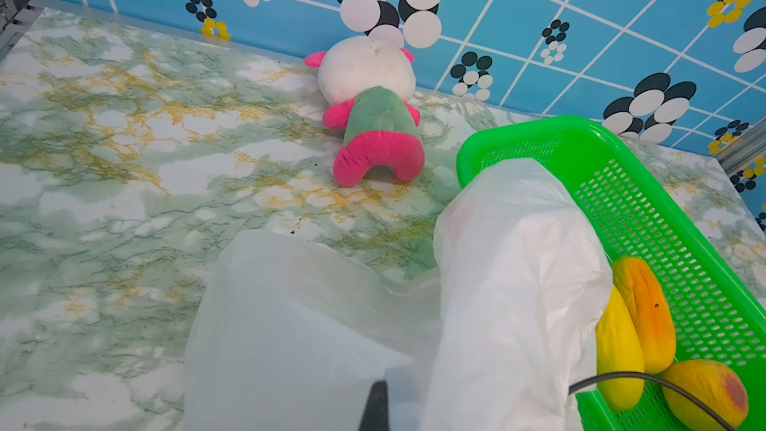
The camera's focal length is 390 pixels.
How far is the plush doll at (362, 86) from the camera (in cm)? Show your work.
Real span ≈ 15.9 cm
Edges: (356, 36), (372, 166)
Span in pixels = √((372 - 356)² + (166 - 36)²) = 131 px
Depth = focal length × real span / span in pixels = 390 × 15.9 / 131 = 47.3 cm
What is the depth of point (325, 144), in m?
0.476
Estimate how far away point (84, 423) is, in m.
0.274
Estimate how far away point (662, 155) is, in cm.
68.9
